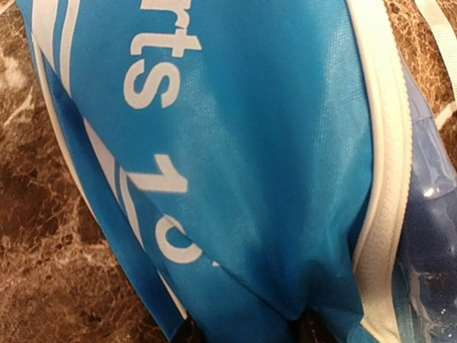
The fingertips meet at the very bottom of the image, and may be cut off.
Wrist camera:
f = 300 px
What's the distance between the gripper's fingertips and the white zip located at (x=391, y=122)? 7.7 cm
